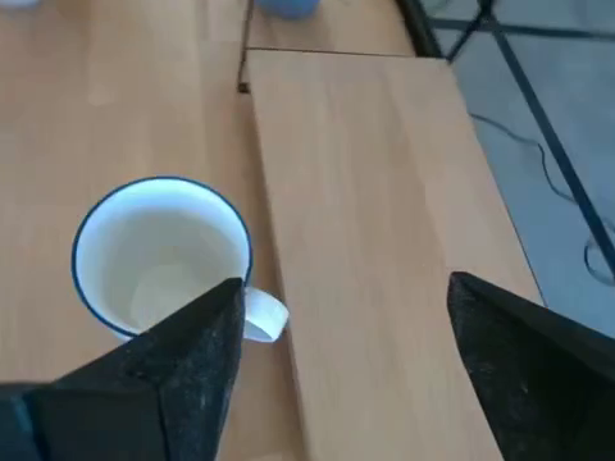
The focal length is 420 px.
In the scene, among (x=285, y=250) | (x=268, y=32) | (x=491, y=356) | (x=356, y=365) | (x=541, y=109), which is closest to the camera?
(x=491, y=356)

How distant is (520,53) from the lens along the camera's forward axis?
1.895 metres

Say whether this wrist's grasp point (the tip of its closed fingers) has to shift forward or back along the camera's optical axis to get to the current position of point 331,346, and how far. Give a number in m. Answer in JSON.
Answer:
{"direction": "forward", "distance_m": 0.151}

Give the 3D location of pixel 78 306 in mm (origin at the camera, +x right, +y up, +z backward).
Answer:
(-153, -51, -277)

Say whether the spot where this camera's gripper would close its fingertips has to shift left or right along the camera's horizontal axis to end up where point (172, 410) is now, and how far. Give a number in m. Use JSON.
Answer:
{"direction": "left", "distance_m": 0.030}

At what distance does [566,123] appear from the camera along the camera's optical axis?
1741 millimetres

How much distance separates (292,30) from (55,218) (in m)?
0.293

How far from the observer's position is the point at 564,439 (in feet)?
0.223

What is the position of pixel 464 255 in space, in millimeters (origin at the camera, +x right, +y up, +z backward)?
(116, -19, -312)

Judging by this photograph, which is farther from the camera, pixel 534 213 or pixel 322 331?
pixel 534 213

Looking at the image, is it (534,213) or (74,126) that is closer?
(74,126)

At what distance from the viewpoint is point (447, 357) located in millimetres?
275

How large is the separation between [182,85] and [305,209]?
17.6 centimetres

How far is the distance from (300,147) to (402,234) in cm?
10.1

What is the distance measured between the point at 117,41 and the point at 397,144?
26.8 centimetres

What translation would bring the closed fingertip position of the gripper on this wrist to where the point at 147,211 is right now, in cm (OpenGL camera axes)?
(-9.3, 2.9, -11.1)

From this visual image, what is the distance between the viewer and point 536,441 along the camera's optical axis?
0.246 feet

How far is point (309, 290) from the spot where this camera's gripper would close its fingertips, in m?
0.165

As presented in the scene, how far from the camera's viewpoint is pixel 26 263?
280mm

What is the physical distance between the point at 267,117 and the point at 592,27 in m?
2.525

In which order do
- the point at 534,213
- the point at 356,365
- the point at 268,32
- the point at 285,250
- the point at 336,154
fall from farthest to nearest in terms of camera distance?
the point at 534,213 > the point at 268,32 > the point at 336,154 > the point at 285,250 > the point at 356,365

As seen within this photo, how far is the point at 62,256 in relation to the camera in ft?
0.942

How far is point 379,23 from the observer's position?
470 mm

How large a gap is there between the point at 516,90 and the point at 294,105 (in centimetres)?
176.2

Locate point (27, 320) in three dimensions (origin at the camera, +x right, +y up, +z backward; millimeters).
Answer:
(-181, -58, -266)

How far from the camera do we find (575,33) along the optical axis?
2.066 meters

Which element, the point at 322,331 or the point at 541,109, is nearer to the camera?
the point at 322,331
